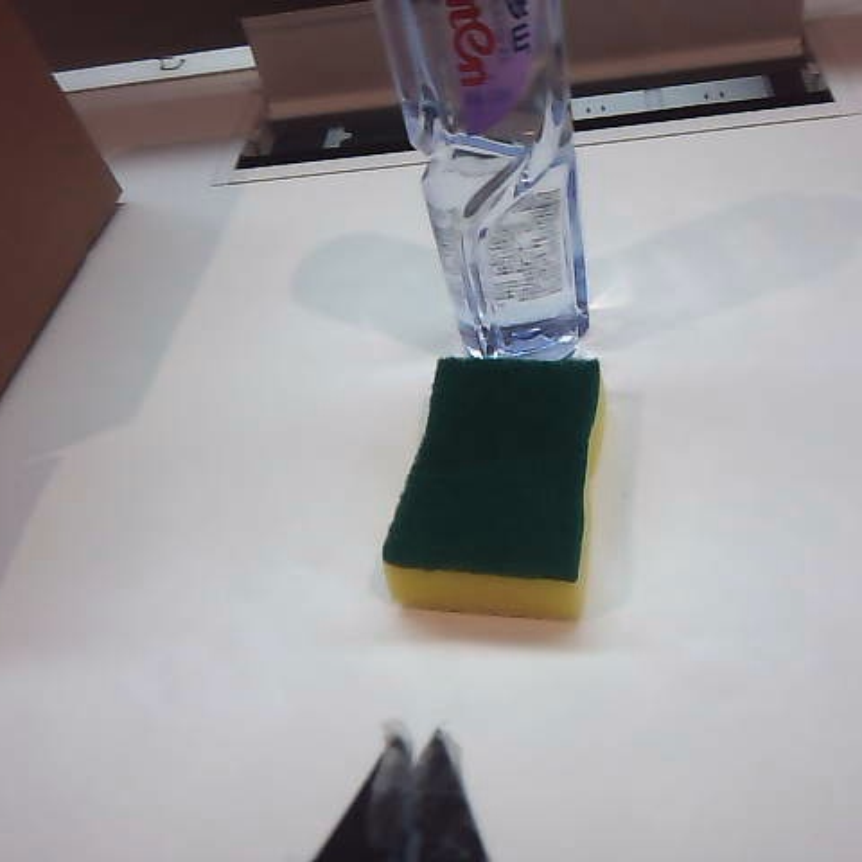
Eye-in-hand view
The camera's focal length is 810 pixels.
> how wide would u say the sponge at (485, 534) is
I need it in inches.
2.6 inches.
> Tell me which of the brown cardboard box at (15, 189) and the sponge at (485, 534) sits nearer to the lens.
The sponge.
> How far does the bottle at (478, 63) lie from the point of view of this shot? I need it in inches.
10.3 inches.
